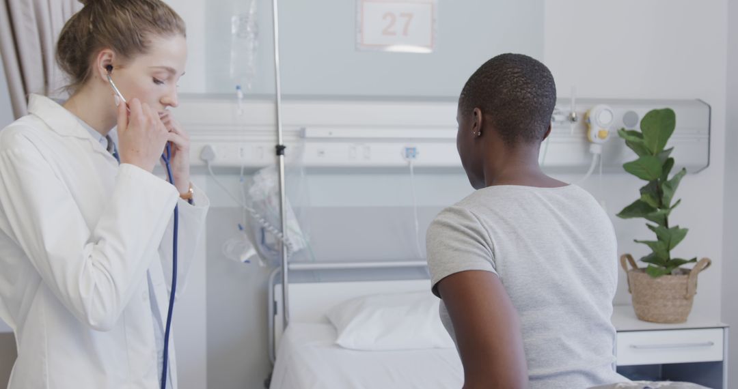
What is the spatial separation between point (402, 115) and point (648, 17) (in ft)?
3.96

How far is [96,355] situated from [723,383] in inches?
90.9

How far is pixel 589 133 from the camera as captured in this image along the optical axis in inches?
107

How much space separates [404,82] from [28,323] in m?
1.91

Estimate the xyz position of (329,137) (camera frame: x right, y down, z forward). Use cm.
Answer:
(-15, -22, 262)

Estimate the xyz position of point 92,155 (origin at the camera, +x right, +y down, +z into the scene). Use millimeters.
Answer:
(-538, -75, 1298)

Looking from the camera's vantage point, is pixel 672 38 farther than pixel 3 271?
Yes

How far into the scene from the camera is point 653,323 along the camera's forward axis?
254 cm

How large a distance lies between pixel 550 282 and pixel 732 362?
98.4 inches

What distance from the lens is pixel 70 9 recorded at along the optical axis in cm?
197

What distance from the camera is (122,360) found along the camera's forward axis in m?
1.28

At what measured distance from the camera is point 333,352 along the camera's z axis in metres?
2.21

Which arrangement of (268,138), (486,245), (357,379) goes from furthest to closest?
1. (268,138)
2. (357,379)
3. (486,245)

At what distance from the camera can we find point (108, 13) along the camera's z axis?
4.28 feet

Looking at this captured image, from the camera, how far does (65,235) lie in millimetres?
1112

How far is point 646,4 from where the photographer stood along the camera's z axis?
9.53 ft

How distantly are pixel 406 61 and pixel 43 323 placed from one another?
194cm

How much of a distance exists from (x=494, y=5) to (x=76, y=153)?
6.67 ft

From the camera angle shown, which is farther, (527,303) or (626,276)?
(626,276)

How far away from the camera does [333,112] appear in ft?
8.65

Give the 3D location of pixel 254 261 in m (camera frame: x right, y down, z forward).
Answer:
(-0.46, 0.27, 2.70)

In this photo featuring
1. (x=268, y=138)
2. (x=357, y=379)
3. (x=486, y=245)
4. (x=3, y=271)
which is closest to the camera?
(x=486, y=245)

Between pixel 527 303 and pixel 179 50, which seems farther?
pixel 179 50
